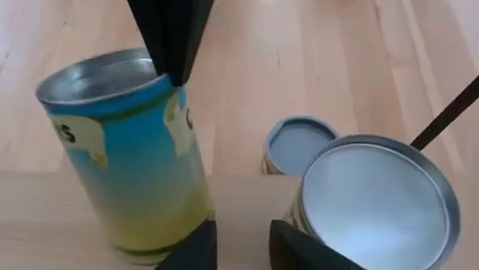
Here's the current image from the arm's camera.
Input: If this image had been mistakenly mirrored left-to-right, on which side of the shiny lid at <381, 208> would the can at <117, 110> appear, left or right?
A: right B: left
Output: A
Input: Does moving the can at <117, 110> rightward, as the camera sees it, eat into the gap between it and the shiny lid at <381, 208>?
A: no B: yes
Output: B
